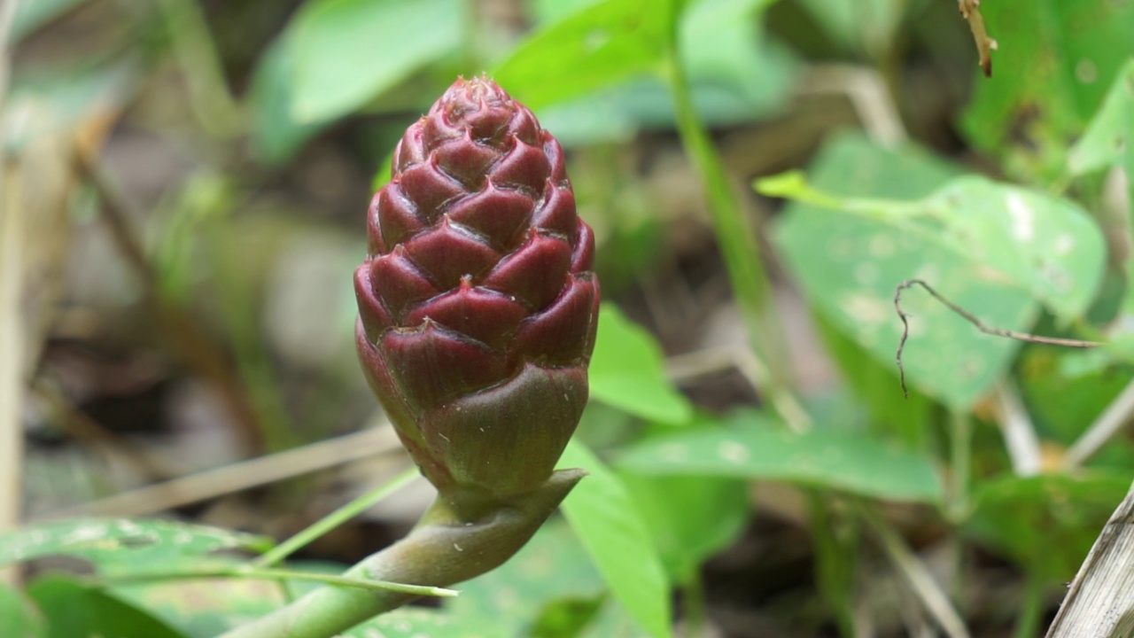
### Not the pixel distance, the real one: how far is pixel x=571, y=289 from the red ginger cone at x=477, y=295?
1.8 centimetres

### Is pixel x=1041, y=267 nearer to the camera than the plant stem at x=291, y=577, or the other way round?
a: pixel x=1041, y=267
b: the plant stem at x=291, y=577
b: the plant stem at x=291, y=577

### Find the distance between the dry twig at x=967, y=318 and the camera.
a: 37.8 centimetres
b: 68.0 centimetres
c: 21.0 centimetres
a: 37.8 centimetres

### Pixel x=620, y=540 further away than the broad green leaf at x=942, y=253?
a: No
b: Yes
a: No

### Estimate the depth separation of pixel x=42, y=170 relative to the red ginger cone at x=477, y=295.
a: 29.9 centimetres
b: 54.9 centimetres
a: 29.9 centimetres

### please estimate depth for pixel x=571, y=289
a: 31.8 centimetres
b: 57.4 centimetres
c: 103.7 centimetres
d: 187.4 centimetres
a: 31.8 centimetres

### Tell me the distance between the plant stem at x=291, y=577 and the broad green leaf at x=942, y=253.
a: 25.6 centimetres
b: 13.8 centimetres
a: 25.6 centimetres

